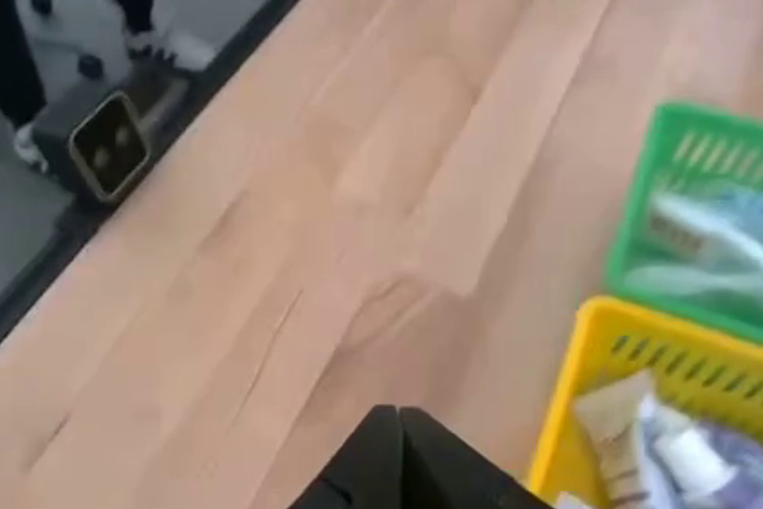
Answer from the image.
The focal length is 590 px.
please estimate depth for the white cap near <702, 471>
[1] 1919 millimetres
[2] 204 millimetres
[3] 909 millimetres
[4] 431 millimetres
[2]

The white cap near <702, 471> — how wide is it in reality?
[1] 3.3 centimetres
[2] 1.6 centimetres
[2]

